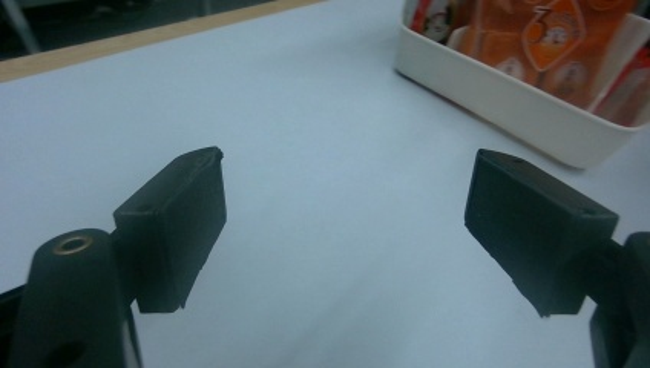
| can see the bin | Y. |
